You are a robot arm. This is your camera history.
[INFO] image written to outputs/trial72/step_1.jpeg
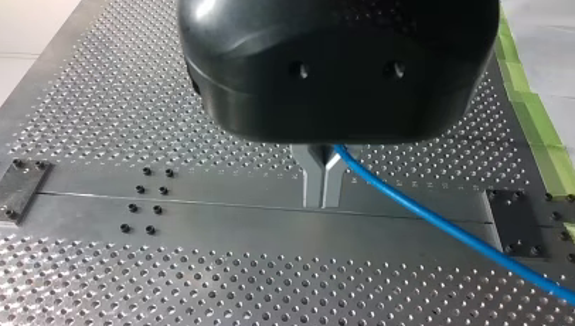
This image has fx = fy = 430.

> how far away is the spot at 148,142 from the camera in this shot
614 mm
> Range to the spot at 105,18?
828 mm
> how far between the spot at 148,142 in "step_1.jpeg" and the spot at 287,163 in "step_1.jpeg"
202 mm
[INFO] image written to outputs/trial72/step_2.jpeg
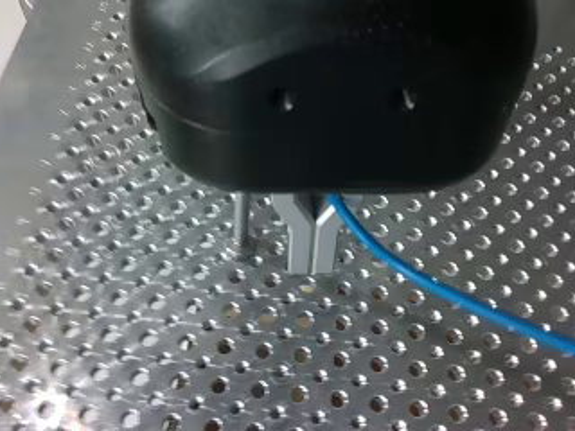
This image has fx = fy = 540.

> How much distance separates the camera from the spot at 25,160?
326 mm
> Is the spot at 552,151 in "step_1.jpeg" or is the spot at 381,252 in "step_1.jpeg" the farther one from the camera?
the spot at 552,151 in "step_1.jpeg"
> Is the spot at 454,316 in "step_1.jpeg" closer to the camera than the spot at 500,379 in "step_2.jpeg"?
no
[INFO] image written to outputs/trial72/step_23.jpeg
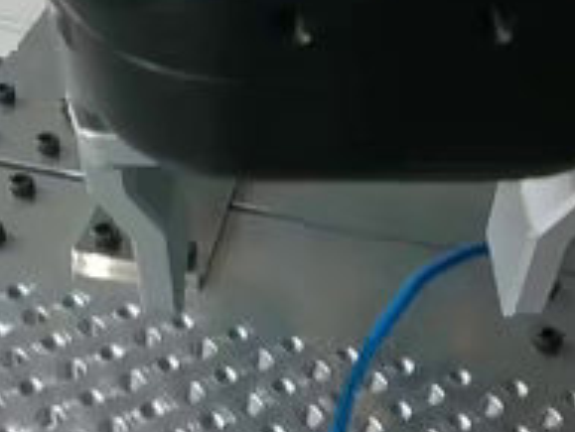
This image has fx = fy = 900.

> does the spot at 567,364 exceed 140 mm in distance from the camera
yes
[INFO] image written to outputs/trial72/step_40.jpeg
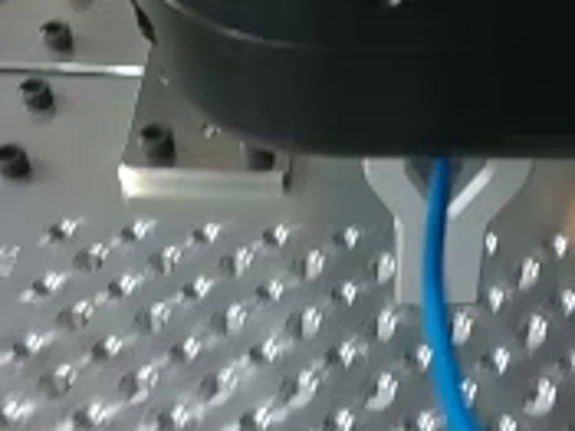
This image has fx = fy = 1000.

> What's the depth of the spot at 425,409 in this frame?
244 mm
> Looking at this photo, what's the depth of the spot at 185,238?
285 mm
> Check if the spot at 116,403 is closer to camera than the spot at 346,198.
yes
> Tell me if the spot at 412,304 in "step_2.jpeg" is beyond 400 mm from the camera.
no
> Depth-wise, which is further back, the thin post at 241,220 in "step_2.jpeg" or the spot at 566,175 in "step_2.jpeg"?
the spot at 566,175 in "step_2.jpeg"
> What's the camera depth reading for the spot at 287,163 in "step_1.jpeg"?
592 mm
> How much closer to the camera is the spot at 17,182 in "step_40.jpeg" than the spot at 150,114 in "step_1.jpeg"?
352 mm
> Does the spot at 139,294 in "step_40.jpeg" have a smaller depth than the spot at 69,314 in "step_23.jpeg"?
yes
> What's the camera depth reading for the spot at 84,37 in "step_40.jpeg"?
349 mm
